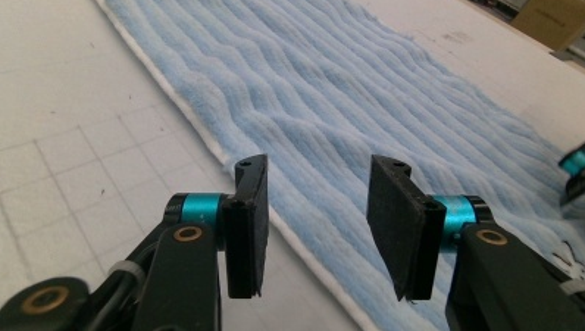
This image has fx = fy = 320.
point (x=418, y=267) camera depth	7.6 cm
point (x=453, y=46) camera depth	36.8 cm
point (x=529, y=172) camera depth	24.3 cm
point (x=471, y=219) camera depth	7.7 cm
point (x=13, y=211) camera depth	12.9 cm
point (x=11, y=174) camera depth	13.8 cm
